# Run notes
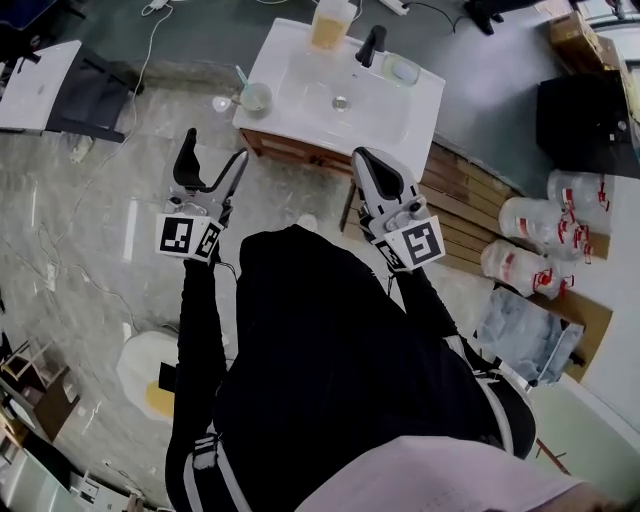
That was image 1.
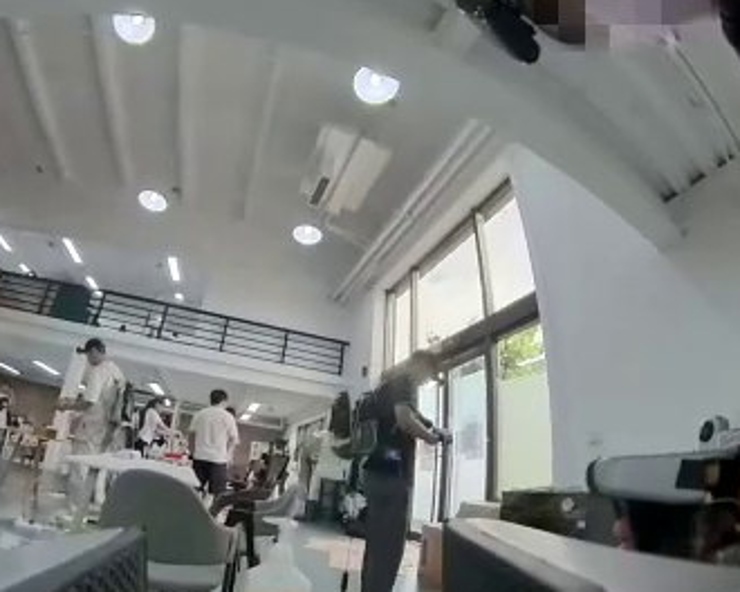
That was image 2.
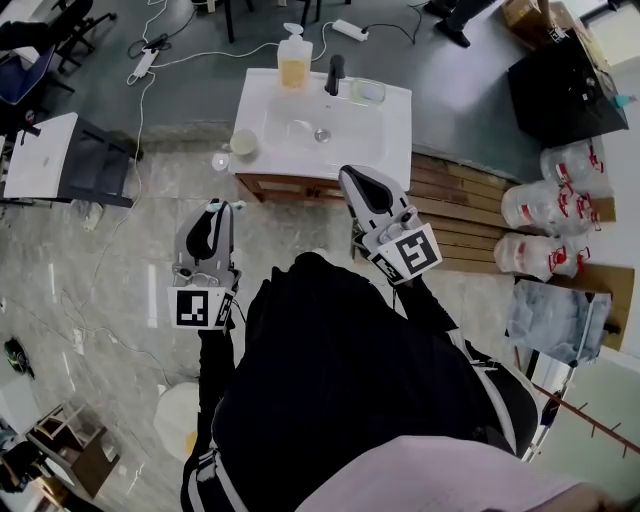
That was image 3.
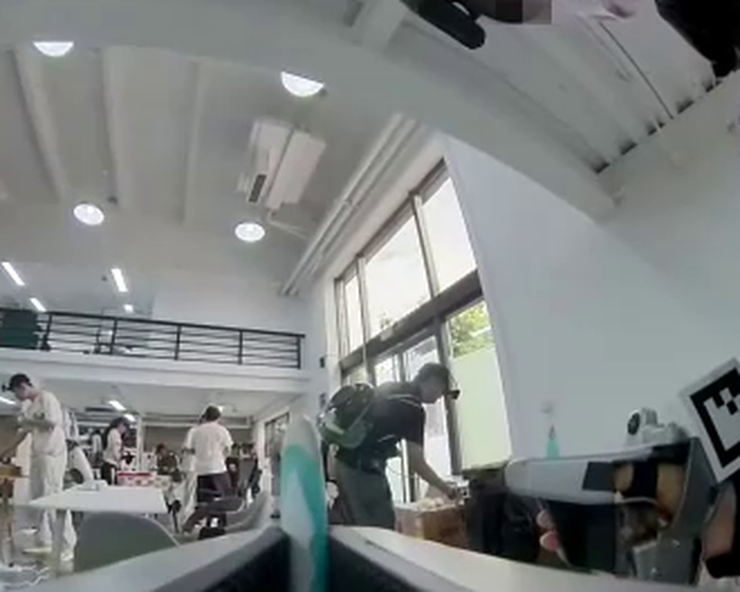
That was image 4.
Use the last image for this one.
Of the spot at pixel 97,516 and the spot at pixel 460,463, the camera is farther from the spot at pixel 460,463.
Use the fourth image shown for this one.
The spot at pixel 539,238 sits 2.84 metres from the camera.
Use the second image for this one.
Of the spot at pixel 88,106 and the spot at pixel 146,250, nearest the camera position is the spot at pixel 88,106.
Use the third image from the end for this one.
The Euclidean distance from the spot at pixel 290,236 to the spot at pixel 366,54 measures 6.48 metres.
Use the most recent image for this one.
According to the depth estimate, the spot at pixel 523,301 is 2.88 metres from the camera.
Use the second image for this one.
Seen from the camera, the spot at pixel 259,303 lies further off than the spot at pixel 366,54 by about 5.54 metres.
